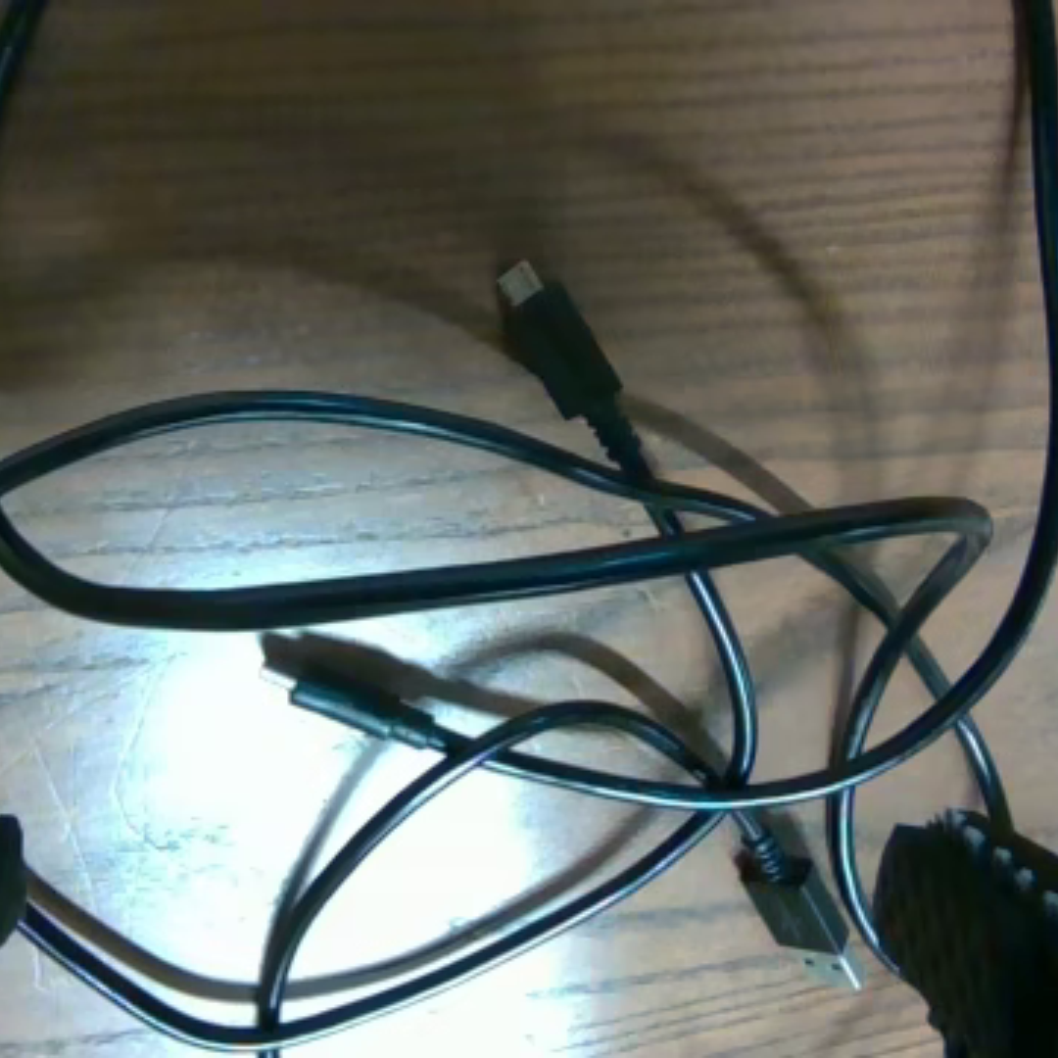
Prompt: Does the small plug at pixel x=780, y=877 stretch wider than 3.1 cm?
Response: No.

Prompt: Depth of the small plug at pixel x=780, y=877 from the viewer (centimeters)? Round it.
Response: 19 cm from the camera.

